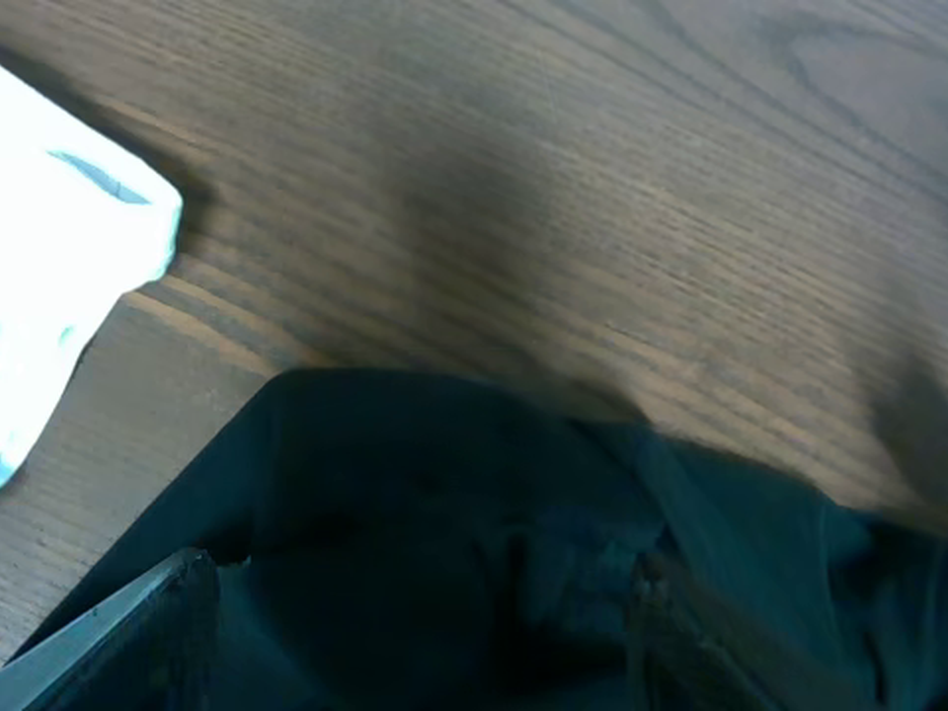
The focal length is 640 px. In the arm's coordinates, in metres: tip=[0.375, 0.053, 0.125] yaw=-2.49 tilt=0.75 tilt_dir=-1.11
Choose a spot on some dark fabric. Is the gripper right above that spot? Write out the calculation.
Dark fabric: pixel (484, 552)
Where the gripper would land: (344, 558)
Offset right in the picture ≈ 0.047 m
Offset up in the picture ≈ 0.003 m
Picture right, in the arm's axes = (cos(yaw), sin(yaw)) = (cos(-2.49), sin(-2.49)) = (-0.795, -0.606)
Picture up, in the arm's axes = (-sin(yaw), cos(yaw)) = (0.606, -0.795)
Move = offset right · picture right + offset up · picture up = 0.047 · (-0.795, -0.606) + 0.003 · (0.606, -0.795) = (-0.036, -0.031) m
New position = tip + move = (0.375, 0.053) + (-0.036, -0.031) = (0.339, 0.022) m
Length of the move = √((-0.036)² + (-0.031)²) = 0.048 m
Lined up (within 0.02 m)? 0.048 ≥ 0.02, so no
